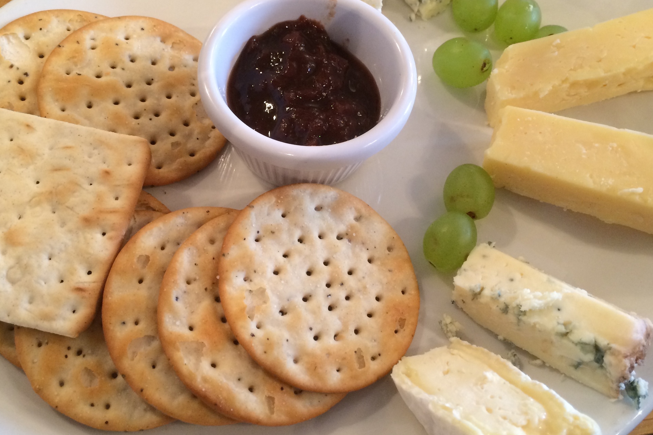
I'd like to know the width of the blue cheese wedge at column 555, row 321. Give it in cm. My estimate is 2.2 centimeters.
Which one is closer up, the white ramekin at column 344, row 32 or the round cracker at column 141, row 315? The round cracker, it seems.
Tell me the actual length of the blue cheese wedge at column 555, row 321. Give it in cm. 6.1 centimeters, roughly.
